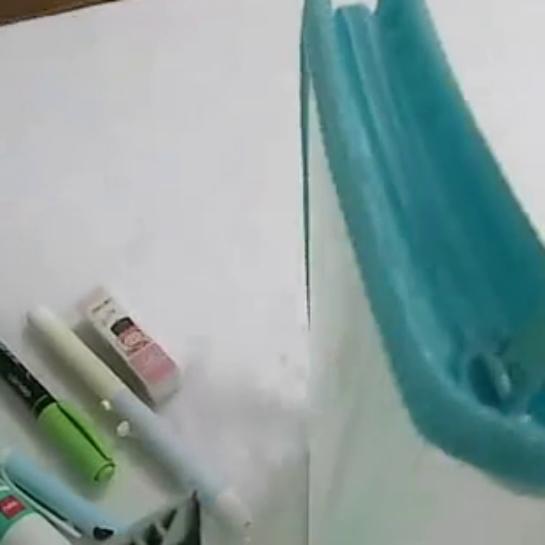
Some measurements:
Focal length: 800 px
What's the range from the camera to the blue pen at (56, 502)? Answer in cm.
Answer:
29.0 cm.
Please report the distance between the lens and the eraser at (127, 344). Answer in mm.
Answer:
312 mm.
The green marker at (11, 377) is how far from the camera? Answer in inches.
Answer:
12.3 in.
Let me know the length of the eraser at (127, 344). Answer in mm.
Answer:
54 mm.
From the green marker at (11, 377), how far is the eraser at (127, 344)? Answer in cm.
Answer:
4.7 cm.
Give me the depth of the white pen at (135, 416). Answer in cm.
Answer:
30.4 cm.
